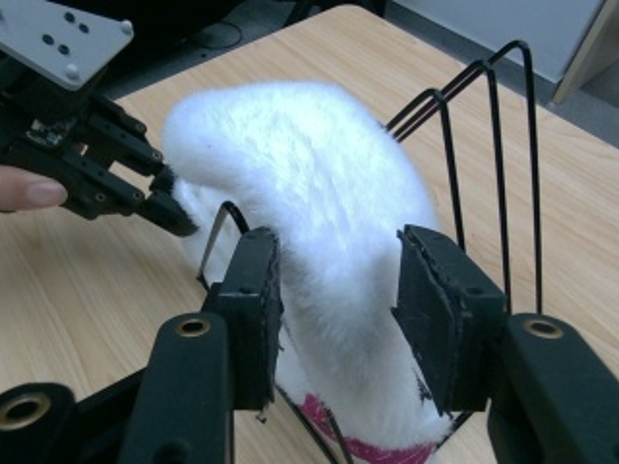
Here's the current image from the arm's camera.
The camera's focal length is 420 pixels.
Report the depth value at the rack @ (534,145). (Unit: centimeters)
21.3
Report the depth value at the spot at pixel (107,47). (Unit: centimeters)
20.0
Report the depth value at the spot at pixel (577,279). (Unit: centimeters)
31.9
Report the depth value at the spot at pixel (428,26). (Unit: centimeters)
155.1
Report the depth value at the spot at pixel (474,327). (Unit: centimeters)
7.3
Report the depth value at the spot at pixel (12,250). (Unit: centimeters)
34.1
